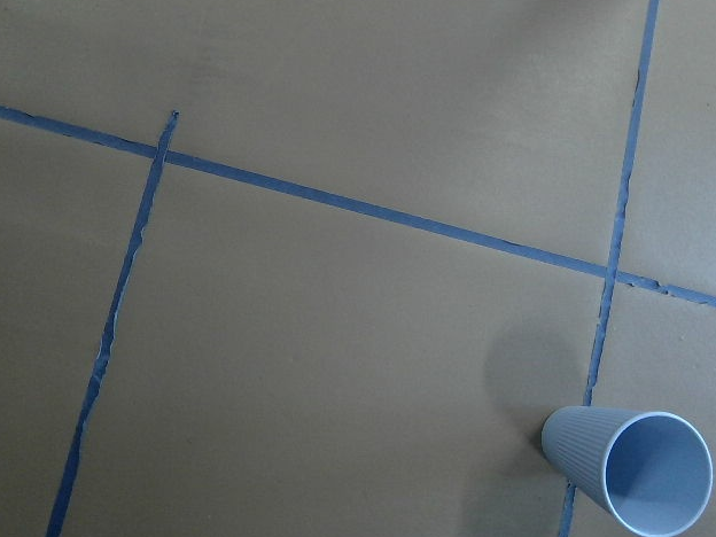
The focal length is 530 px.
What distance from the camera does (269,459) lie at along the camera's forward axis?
0.42 meters

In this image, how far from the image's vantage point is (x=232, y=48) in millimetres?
443

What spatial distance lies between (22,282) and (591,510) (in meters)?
0.50

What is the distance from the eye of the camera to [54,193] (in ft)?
1.35

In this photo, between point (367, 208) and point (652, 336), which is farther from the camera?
point (652, 336)

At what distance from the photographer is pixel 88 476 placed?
397 mm

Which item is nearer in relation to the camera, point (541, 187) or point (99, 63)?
point (99, 63)

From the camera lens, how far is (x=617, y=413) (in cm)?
38.3

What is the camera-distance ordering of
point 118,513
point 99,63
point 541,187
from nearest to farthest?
point 118,513, point 99,63, point 541,187

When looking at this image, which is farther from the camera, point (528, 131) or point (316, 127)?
point (528, 131)

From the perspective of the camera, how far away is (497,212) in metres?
0.47

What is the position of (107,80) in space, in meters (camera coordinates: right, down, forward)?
(-0.200, -0.150, 0.425)

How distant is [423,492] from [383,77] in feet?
1.15

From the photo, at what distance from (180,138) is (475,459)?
35.7 centimetres

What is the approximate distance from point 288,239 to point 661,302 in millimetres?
340

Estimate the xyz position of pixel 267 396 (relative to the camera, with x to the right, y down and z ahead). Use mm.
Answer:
(-71, 101, 422)

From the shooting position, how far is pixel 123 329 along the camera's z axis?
1.345 ft

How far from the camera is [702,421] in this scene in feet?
1.58

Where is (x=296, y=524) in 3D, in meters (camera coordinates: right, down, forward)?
(-0.048, 0.201, 0.417)

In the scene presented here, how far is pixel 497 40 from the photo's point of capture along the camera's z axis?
481mm

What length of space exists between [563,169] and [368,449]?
0.978 ft

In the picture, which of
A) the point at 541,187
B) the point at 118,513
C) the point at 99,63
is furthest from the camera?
the point at 541,187
